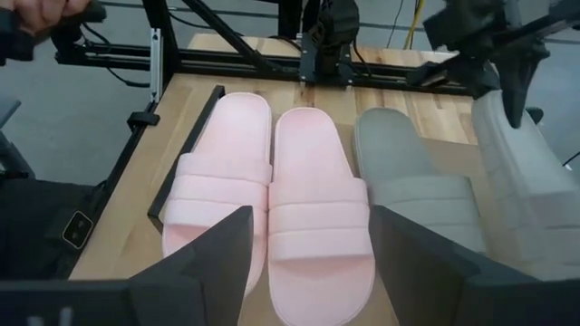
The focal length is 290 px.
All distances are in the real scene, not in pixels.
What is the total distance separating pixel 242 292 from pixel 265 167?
208 mm

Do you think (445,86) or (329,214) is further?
(445,86)

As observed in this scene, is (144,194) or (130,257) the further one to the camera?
(144,194)

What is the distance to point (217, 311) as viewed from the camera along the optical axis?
65mm

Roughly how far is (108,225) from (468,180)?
0.499 m

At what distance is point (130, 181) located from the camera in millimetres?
510

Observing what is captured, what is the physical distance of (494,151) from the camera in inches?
11.16

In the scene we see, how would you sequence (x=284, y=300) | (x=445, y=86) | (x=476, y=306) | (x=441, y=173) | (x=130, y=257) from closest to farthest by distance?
1. (x=476, y=306)
2. (x=284, y=300)
3. (x=441, y=173)
4. (x=130, y=257)
5. (x=445, y=86)

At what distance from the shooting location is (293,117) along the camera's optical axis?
0.354 meters

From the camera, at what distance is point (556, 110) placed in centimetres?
199.5

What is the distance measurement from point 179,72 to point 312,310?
64.3 cm

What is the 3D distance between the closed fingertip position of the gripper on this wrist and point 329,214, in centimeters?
15.0

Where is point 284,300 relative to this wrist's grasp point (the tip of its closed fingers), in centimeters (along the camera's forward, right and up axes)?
(12.6, -1.3, -9.1)

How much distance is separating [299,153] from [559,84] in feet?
9.212

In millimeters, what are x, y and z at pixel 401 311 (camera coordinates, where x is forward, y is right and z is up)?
(84, 33, -42)

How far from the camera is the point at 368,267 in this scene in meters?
0.246

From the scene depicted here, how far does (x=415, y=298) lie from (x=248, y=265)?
0.052 meters

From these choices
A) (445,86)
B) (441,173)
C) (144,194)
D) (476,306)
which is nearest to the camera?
(476,306)

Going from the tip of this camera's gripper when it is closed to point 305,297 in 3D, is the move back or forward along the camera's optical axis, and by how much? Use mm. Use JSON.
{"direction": "forward", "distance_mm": 127}

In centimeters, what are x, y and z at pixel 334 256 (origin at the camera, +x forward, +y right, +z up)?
(24.3, 3.9, -7.7)

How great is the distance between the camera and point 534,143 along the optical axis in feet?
0.902

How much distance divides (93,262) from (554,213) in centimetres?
54.3

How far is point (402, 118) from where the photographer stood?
38.4 centimetres

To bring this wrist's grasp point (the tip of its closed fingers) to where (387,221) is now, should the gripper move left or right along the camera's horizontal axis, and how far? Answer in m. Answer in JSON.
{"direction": "right", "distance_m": 0.020}

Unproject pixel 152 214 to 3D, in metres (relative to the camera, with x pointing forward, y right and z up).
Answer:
(0.312, -0.144, -0.053)

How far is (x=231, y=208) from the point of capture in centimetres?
25.0
